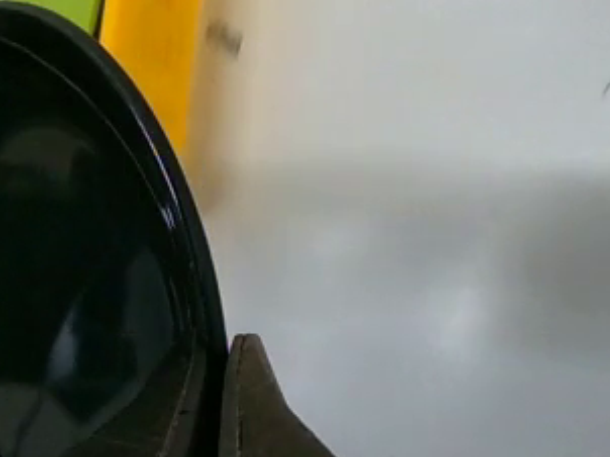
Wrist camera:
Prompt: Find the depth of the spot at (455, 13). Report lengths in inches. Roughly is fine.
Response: Around 13 in.

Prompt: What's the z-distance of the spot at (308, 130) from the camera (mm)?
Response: Around 368 mm.

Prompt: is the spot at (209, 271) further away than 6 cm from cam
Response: Yep.

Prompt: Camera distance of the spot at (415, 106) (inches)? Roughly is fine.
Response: Around 13 in.

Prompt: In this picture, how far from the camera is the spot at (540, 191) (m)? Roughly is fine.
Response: Around 0.29 m.

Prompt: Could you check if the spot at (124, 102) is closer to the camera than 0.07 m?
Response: Nope.

